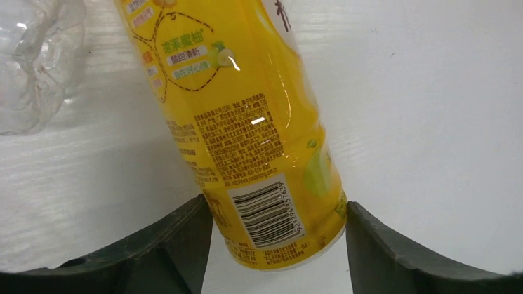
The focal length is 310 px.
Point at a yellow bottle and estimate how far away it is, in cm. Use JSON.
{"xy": [217, 45], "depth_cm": 10.2}
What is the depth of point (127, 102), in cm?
14.8
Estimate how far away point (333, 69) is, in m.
0.194
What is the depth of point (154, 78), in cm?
11.3
